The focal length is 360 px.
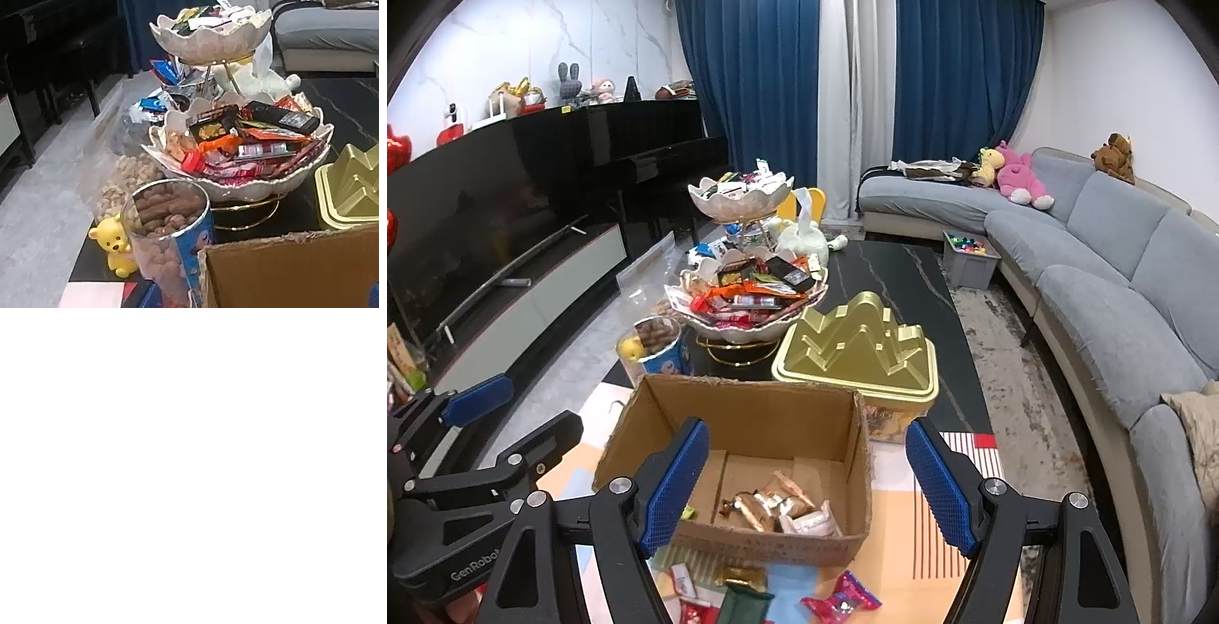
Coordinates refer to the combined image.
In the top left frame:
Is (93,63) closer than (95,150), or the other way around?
(95,150)

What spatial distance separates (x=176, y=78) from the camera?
88.9 cm

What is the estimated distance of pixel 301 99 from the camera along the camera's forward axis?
23.21 inches

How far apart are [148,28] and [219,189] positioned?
2.26 metres

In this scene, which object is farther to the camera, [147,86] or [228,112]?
[147,86]

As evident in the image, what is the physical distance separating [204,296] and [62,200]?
4.193ft

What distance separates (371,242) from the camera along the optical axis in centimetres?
28.6

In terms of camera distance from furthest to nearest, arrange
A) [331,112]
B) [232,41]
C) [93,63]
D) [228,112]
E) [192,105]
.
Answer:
[93,63]
[331,112]
[192,105]
[228,112]
[232,41]

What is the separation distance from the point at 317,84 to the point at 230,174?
607mm

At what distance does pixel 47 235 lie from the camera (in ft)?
4.07

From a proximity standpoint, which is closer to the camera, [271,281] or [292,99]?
[271,281]

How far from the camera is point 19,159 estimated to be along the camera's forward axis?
1698 millimetres

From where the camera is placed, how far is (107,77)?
100.50 inches

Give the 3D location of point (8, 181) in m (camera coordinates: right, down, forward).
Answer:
(-0.900, 0.114, 1.625)

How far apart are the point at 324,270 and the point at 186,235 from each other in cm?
13.6

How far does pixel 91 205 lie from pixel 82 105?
192.2 cm

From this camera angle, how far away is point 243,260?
0.30 metres

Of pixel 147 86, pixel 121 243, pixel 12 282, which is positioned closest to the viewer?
pixel 121 243

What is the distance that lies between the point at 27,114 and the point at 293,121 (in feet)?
5.62

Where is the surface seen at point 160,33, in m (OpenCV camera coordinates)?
(-0.049, -0.180, 0.523)

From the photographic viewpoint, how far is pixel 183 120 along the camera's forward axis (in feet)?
2.06

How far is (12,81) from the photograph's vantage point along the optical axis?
164.6 centimetres

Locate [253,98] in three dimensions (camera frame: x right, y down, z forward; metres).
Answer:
(0.116, -0.103, 0.653)
